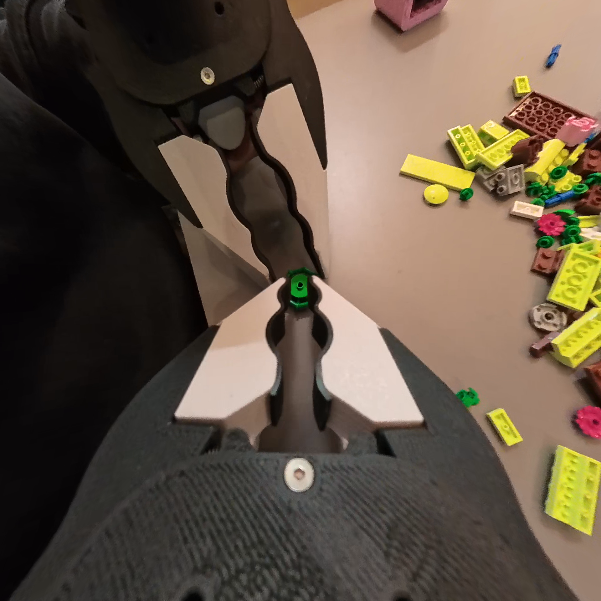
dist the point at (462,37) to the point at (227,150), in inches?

9.2

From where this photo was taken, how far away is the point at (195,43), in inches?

4.1

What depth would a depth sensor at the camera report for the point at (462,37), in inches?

8.5

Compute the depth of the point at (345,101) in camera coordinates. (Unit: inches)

8.5

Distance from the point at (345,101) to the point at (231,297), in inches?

7.6

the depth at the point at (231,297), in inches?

7.1

